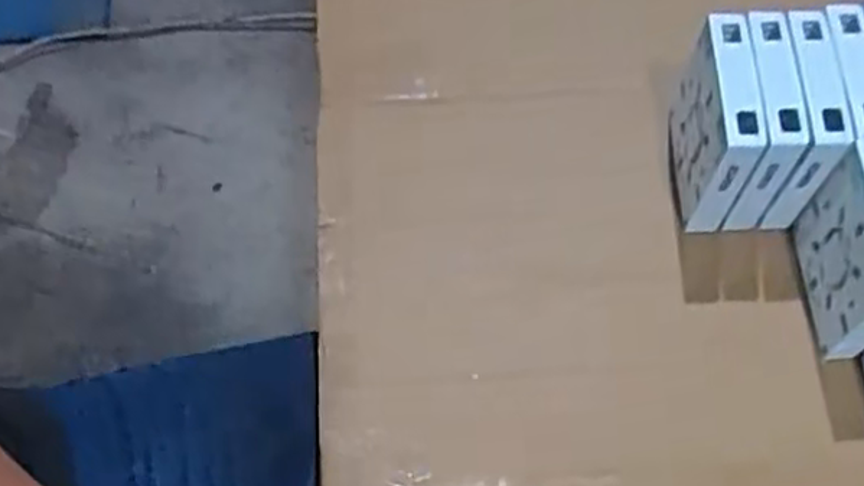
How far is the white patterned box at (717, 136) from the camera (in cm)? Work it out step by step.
Endpoints: (710, 14), (721, 226)
True span: about 12.1 cm
Span in the image = sqrt((721 - 710)^2 + (226 - 14)^2) = 212 px
Focal length: about 920 px
Distance from the camera = focal length * true span / span in the image = 920 * 12.1 / 212 = 52.5 cm
